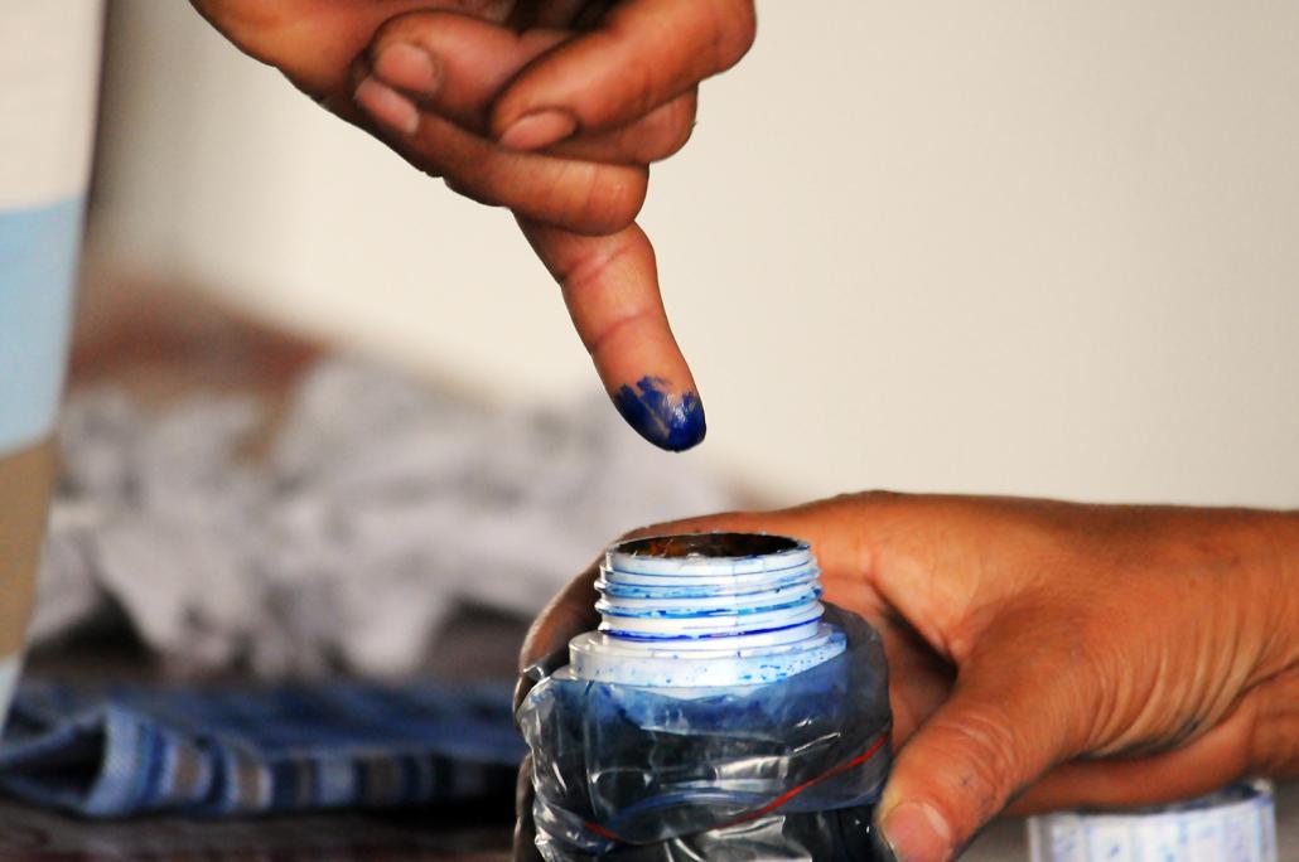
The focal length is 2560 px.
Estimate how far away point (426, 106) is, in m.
0.52
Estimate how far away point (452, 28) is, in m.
0.51
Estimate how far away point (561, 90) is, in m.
0.50
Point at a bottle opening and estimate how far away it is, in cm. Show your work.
Pixel: (706, 613)
Edges: (571, 642), (819, 603)
Apparent size = √((819 - 571)² + (642 - 603)²) = 251 px
True size ≈ 5.0 cm
Distance from the camera = focal length · true size / apparent size = 2560 · 5.0 / 251 = 51.0 cm
